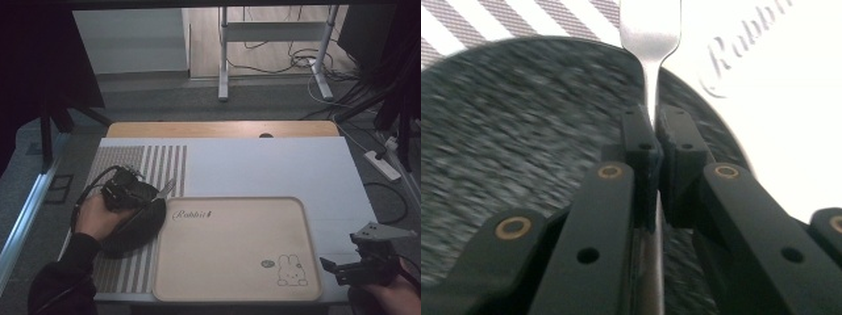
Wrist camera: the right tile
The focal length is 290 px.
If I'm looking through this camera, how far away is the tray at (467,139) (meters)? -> 0.135 m
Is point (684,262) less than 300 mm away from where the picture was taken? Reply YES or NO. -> YES
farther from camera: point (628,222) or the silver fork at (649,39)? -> the silver fork at (649,39)
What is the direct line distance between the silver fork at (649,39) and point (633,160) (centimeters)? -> 6.6 cm
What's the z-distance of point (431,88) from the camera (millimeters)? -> 130 mm
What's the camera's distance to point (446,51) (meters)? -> 0.152 m
